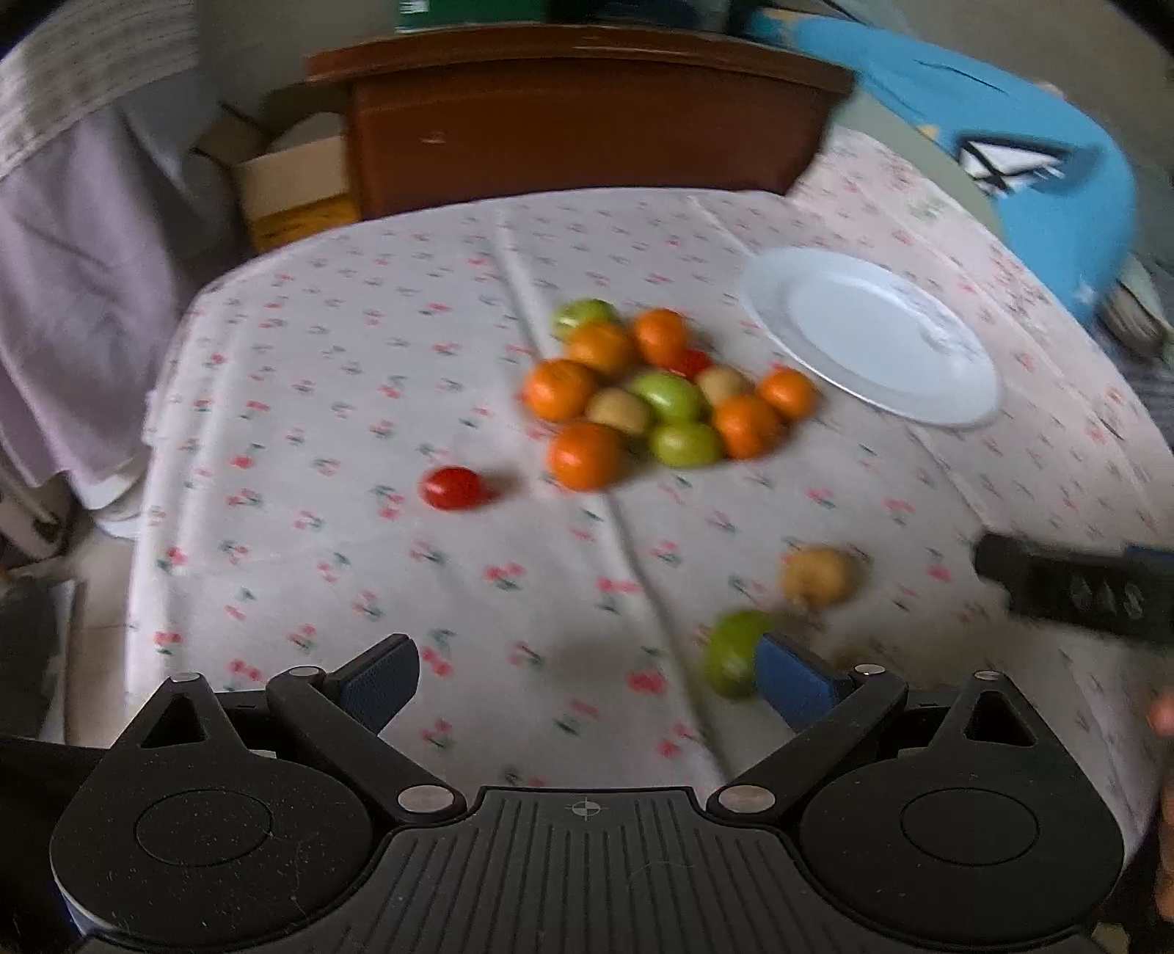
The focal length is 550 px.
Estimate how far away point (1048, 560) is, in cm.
11.8
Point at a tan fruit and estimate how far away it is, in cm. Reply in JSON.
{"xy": [819, 577], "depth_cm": 19.5}
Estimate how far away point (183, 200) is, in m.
0.37
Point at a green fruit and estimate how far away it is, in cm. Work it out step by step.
Pixel: (734, 654)
Opposite edges: (720, 695), (745, 611)
Span in pixels = √((745 − 720)² + (695 − 611)²) = 88 px
Actual span ≈ 3.1 cm
Distance from the camera = focal length × actual span ÷ span in pixels = 550 × 3.1 ÷ 88 = 19.4 cm
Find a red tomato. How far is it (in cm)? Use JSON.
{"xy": [453, 489], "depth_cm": 22.3}
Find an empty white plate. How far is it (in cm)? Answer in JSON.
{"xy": [947, 382], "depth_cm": 30.9}
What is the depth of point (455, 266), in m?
0.36
